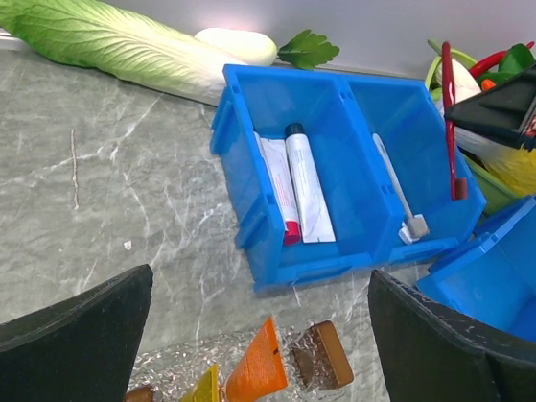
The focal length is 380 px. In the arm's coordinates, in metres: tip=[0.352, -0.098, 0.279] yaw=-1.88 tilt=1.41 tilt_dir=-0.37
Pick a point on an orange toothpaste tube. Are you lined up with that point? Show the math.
Orange toothpaste tube: at (259, 376)
Going straight down, the gripper lands at: (172, 374)
Gap right in the image ≈ 0.044 m
Gap up in the image ≈ -0.016 m
Image right, in the arm's axes = (cos(yaw), sin(yaw)) = (cos(-1.88), sin(-1.88)) = (-0.304, -0.953)
Image up, in the arm's axes = (-sin(yaw), cos(yaw)) = (0.953, -0.304)
Move = gap right × image right + gap up × image up = 0.044 × (-0.304, -0.953) + (-0.016) × (0.953, -0.304) = (-0.029, -0.037) m
Target = tip + move = (0.352, -0.098) + (-0.029, -0.037) = (0.323, -0.135) m
Distance to move = √((-0.029)² + (-0.037)²) = 0.047 m
Lined up (within 0.02 m)? 0.047 ≥ 0.02, so no
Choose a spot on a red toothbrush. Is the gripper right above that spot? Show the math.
Red toothbrush: at (457, 182)
Going straight down, the gripper lands at: (172, 374)
Gap right in the image ≈ 0.258 m
Gap up in the image ≈ 0.196 m
Image right, in the arm's axes = (cos(yaw), sin(yaw)) = (cos(-1.88), sin(-1.88)) = (-0.304, -0.953)
Image up, in the arm's axes = (-sin(yaw), cos(yaw)) = (0.953, -0.304)
Move = gap right × image right + gap up × image up = 0.258 × (-0.304, -0.953) + 0.196 × (0.953, -0.304) = (0.108, -0.305) m
Target = tip + move = (0.352, -0.098) + (0.108, -0.305) = (0.460, -0.403) m
Distance to move = √(0.108² + (-0.305)²) = 0.324 m
Lined up (within 0.02 m)? 0.324 ≥ 0.02, so no
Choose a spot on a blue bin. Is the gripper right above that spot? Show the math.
Blue bin: at (266, 100)
Going straight down, the gripper lands at: (172, 374)
Gap right in the image ≈ 0.056 m
Gap up in the image ≈ 0.316 m
Image right, in the arm's axes = (cos(yaw), sin(yaw)) = (cos(-1.88), sin(-1.88)) = (-0.304, -0.953)
Image up, in the arm's axes = (-sin(yaw), cos(yaw)) = (0.953, -0.304)
Move = gap right × image right + gap up × image up = 0.056 × (-0.304, -0.953) + 0.316 × (0.953, -0.304) = (0.284, -0.149) m
Target = tip + move = (0.352, -0.098) + (0.284, -0.149) = (0.636, -0.247) m
Distance to move = √(0.284² + (-0.149)²) = 0.321 m
Lined up (within 0.02 m)? 0.321 ≥ 0.02, so no
